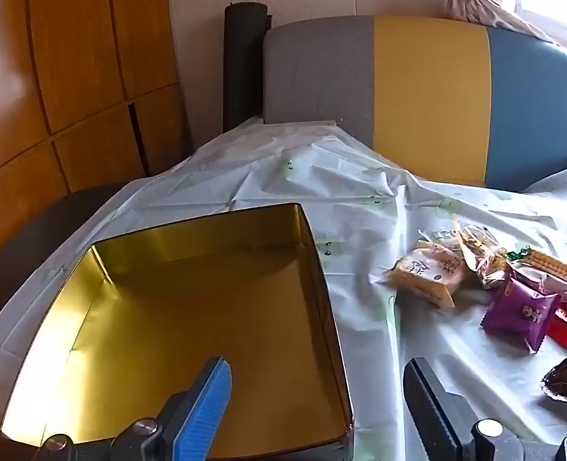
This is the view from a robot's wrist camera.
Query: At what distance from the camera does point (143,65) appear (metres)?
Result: 1.129 m.
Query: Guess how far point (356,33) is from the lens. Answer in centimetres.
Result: 90.7 cm.
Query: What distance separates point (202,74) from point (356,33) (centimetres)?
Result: 75.4 cm.
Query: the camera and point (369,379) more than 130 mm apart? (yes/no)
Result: Yes.
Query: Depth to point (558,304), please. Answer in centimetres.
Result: 21.1 cm.
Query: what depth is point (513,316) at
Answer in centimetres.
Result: 22.4 cm.
